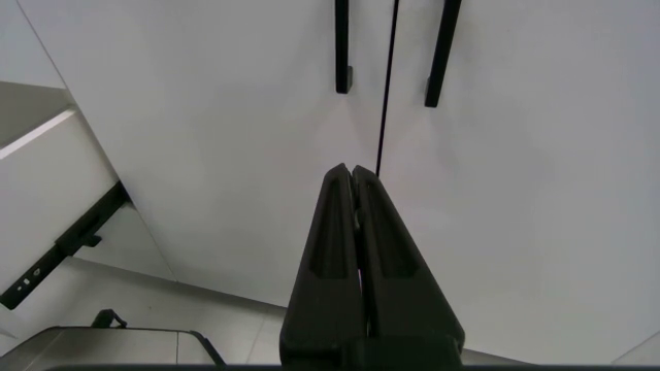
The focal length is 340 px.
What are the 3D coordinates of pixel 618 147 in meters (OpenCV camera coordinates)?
(0.252, -0.034, 0.290)

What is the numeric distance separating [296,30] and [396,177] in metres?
0.181

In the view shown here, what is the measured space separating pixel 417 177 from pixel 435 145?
4.5 centimetres

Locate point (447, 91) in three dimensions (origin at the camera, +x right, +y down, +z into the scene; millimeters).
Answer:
(104, -84, 294)

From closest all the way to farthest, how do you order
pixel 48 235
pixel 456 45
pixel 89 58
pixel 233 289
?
pixel 456 45, pixel 89 58, pixel 48 235, pixel 233 289

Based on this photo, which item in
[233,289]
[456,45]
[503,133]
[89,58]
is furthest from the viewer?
[233,289]

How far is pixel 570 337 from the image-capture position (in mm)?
487

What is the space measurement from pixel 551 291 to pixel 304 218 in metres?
0.333

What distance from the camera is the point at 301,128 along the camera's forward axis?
35.9 centimetres

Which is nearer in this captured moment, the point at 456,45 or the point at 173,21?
the point at 456,45

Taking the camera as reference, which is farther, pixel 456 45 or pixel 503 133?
pixel 503 133

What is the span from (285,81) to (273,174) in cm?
12.7

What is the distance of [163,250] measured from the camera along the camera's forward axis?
63.2 centimetres

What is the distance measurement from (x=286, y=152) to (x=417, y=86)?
0.535ft

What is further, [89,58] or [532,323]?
[532,323]

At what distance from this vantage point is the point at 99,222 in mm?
508

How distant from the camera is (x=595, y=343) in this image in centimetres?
48.2

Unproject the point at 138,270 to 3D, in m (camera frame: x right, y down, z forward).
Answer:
(-0.405, 0.178, 0.716)

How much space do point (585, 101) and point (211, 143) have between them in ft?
1.238

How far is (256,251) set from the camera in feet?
1.786

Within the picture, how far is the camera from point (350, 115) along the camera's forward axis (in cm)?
33.5

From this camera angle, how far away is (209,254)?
0.589 m

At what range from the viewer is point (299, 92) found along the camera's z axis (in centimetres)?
33.1
